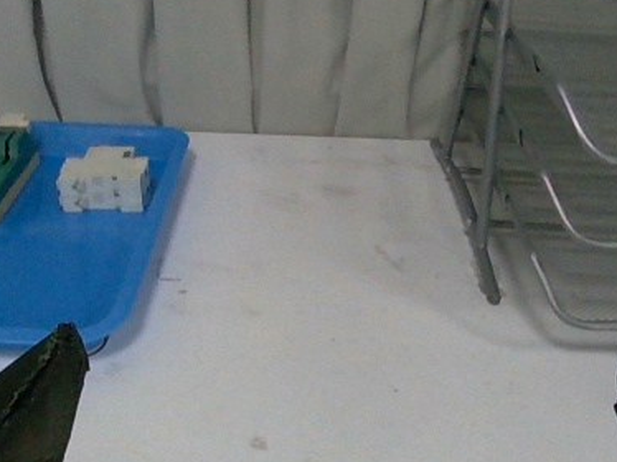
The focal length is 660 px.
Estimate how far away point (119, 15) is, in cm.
67.0
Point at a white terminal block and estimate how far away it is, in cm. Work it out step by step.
Pixel: (108, 177)
Opposite edges: (58, 179), (147, 179)
Span in the image = 147 − 58 = 89 px
Physical span ≈ 8.0 cm
Distance = focal length × physical span / span in the image = 660 × 8.0 / 89 = 59.3 cm
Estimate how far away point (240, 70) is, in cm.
70.7
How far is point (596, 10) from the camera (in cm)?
64.5
